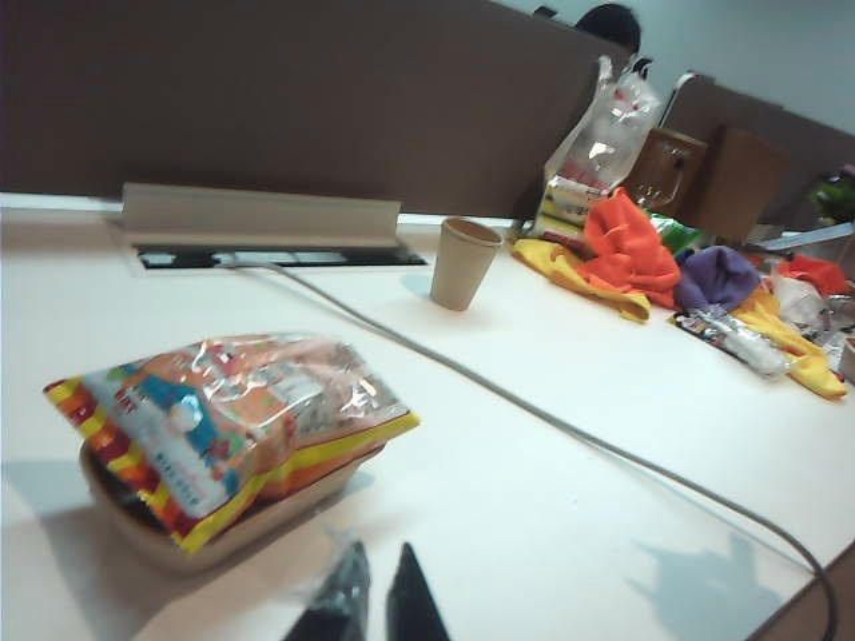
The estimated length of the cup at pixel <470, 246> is 0.111 m.
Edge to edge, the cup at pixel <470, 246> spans 0.060 m.
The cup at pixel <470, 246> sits 0.709 m from the camera.
